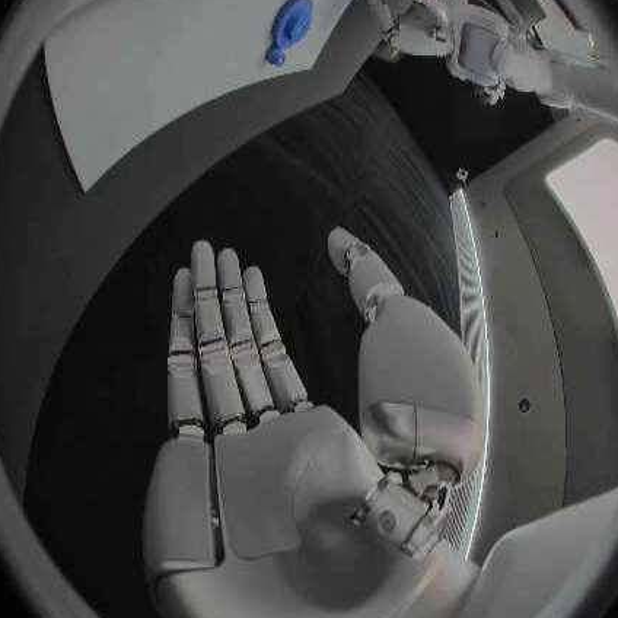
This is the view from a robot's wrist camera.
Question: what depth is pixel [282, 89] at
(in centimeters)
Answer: The camera is 26.6 cm from pixel [282, 89].

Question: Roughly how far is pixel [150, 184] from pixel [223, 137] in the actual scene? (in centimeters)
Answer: 13.2 cm

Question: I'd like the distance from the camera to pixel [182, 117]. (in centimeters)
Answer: About 14.1 cm from the camera.

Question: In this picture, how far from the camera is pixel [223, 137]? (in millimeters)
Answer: About 241 mm.

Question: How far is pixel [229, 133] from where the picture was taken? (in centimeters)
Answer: Pixel [229, 133] sits about 24.6 cm away.

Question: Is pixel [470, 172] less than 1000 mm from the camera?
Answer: no

